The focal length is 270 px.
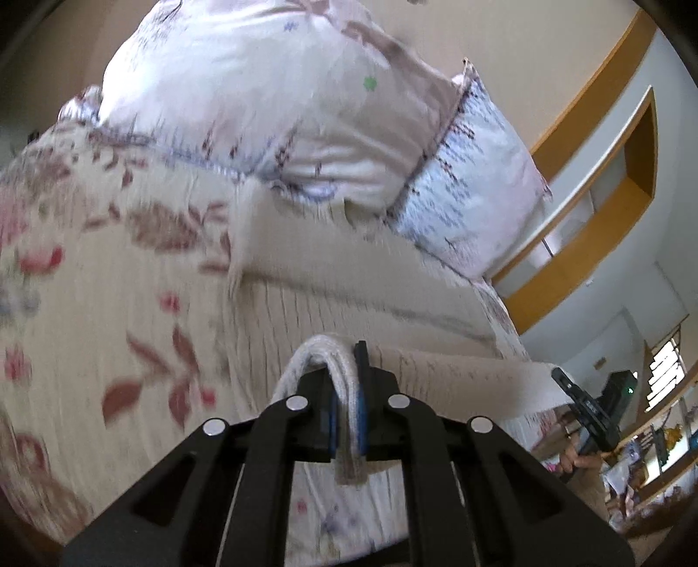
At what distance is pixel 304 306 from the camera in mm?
251

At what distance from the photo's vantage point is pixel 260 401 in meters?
0.16

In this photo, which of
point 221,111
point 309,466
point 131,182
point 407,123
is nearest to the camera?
point 309,466

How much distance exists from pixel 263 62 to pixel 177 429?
37.0 centimetres

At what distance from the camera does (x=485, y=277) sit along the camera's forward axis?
86.4 centimetres

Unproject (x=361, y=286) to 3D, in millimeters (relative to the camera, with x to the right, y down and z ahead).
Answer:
(18, 2, 336)

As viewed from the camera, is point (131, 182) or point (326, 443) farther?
point (131, 182)

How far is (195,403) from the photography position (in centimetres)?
14.1

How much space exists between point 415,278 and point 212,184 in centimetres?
35.2

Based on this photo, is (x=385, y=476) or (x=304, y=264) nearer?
(x=385, y=476)

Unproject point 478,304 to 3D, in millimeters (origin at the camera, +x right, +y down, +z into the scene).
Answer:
(304, 44, 568)

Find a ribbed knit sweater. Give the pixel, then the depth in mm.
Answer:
[349,305], 297 mm

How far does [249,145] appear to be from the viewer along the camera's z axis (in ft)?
0.98

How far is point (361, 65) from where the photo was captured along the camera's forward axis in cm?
26.9

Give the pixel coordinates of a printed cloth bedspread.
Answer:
[87,305]

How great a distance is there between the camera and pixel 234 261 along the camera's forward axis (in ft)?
0.76

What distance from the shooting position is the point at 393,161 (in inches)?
16.24

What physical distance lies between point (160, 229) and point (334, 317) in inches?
7.68

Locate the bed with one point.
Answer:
(109,305)
